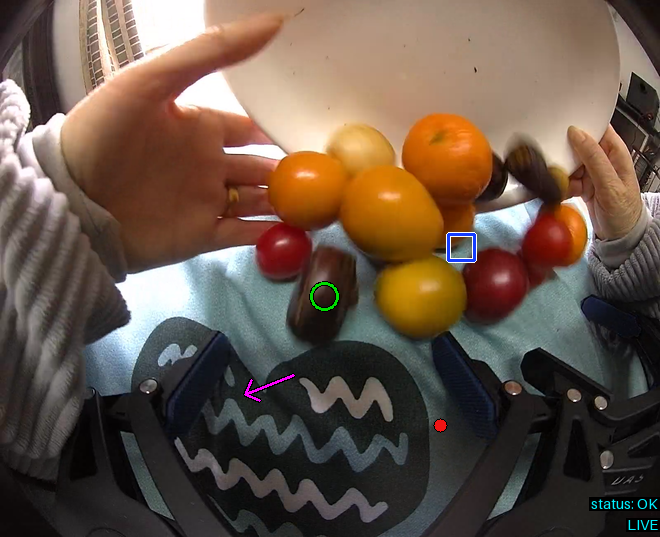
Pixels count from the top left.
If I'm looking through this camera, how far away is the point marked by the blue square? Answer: Around 14.5 cm.
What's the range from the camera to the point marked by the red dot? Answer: Around 8.6 cm.
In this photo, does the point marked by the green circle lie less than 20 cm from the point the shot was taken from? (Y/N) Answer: Y.
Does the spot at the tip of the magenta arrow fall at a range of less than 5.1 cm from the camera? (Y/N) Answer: N.
